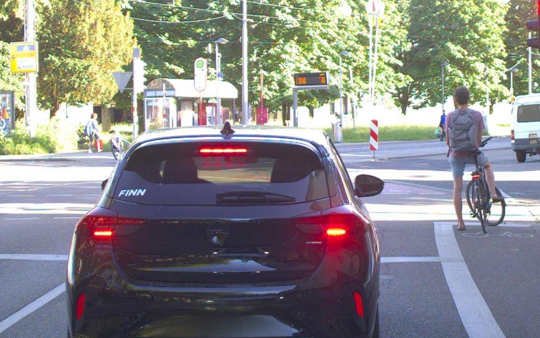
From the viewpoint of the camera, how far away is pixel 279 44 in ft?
251

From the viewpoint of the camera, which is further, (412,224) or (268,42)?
(268,42)

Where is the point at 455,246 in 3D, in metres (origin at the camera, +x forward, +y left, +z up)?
(15.80, -2.16, -0.89)

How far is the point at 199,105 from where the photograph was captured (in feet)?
206

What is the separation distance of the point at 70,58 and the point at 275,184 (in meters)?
56.4

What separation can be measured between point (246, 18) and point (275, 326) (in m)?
68.0

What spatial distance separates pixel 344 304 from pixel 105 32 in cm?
5657

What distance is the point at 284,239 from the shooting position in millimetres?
6942

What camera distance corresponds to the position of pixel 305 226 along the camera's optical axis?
702 cm

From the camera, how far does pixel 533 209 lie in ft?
71.7

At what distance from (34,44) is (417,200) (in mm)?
34844

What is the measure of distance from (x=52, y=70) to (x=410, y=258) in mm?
42267

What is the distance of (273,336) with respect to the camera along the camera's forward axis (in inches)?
273

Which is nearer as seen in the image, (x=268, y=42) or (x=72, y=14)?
(x=72, y=14)

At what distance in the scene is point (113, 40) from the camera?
63468 mm

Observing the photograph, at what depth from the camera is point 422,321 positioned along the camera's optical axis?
33.4ft

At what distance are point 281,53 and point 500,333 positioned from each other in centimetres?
6893

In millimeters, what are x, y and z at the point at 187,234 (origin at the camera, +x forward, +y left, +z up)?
(7024, 420, -331)

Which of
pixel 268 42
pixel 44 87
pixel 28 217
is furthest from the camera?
pixel 268 42

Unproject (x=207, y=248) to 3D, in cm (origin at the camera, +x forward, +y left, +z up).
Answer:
(687, 31, -40)

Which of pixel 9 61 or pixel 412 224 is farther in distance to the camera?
pixel 9 61

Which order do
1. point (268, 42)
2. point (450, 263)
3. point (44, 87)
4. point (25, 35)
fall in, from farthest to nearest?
1. point (268, 42)
2. point (25, 35)
3. point (44, 87)
4. point (450, 263)

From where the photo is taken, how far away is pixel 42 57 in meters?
55.6
